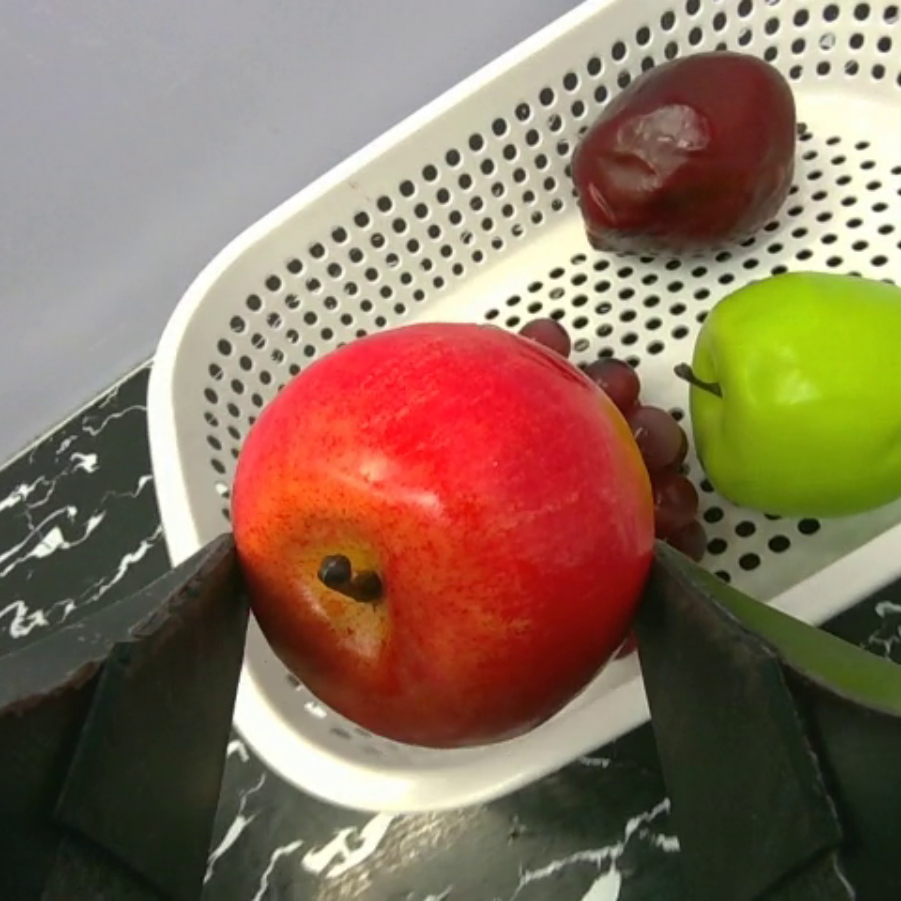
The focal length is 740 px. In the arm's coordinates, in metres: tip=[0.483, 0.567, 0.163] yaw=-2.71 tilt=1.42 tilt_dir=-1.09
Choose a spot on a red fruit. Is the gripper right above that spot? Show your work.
Red fruit: pixel (466, 470)
Spot straight below the gripper: (445, 554)
Error right in the image ≈ 0.017 m
Error up in the image ≈ -0.006 m, ignoring height (the point only appears above the landing spot because of the viewpoint)
Image right, in the arm's axes = (cos(yaw), sin(yaw)) = (cos(-2.71), sin(-2.71)) = (-0.908, -0.418)
Image up, in the arm's axes = (-sin(yaw), cos(yaw)) = (0.418, -0.908)
Move = error right × image right + error up × image up = 0.017 × (-0.908, -0.418) + (-0.006) × (0.418, -0.908) = (-0.018, -0.002) m
Goal = tip + move = (0.483, 0.567) + (-0.018, -0.002) = (0.465, 0.565) m
Distance to move = √((-0.018)² + (-0.002)²) = 0.018 m
Lined up (within 0.02 m)? 0.018 < 0.02, so yes
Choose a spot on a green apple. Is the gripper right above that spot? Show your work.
Green apple: pixel (823, 393)
Spot straight below the gripper: (445, 554)
Error right in the image ≈ 0.090 m
Error up in the image ≈ 0.062 m
Image right, in the arm's axes = (cos(yaw), sin(yaw)) = (cos(-2.71), sin(-2.71)) = (-0.908, -0.418)
Image up, in the arm's axes = (-sin(yaw), cos(yaw)) = (0.418, -0.908)
Move = error right × image right + error up × image up = 0.090 × (-0.908, -0.418) + 0.062 × (0.418, -0.908) = (-0.056, -0.094) m
Goal = tip + move = (0.483, 0.567) + (-0.056, -0.094) = (0.427, 0.473) m
Distance to move = √((-0.056)² + (-0.094)²) = 0.109 m
Lined up (within 0.02 m)? 0.109 ≥ 0.02, so no
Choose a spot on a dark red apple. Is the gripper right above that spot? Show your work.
Dark red apple: pixel (686, 147)
Spot straight below the gripper: (445, 554)
Error right in the image ≈ 0.072 m
Error up in the image ≈ 0.175 m
Image right, in the arm's axes = (cos(yaw), sin(yaw)) = (cos(-2.71), sin(-2.71)) = (-0.908, -0.418)
Image up, in the arm's axes = (-sin(yaw), cos(yaw)) = (0.418, -0.908)
Move = error right × image right + error up × image up = 0.072 × (-0.908, -0.418) + 0.175 × (0.418, -0.908) = (0.008, -0.189) m
Goal = tip + move = (0.483, 0.567) + (0.008, -0.189) = (0.491, 0.378) m
Distance to move = √(0.008² + (-0.189)²) = 0.189 m
Lined up (within 0.02 m)? 0.189 ≥ 0.02, so no
